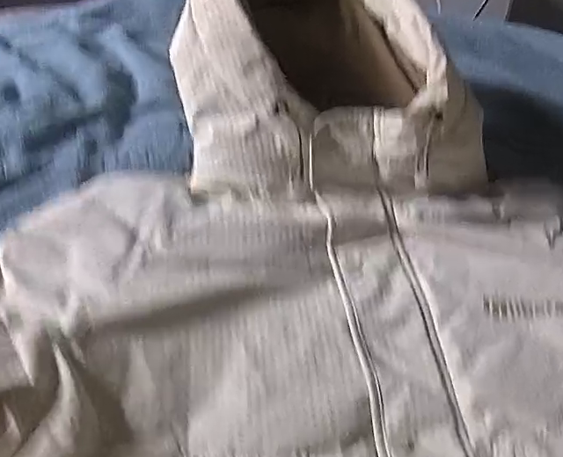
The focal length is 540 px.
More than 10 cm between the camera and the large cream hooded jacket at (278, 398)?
yes

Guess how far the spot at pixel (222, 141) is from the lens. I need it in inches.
17.2 in

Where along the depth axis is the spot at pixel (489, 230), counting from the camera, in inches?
17.1 in

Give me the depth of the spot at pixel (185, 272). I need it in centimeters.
36.5 cm

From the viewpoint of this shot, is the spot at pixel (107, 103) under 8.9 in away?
no

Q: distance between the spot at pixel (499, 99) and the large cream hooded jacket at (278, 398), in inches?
18.9 in

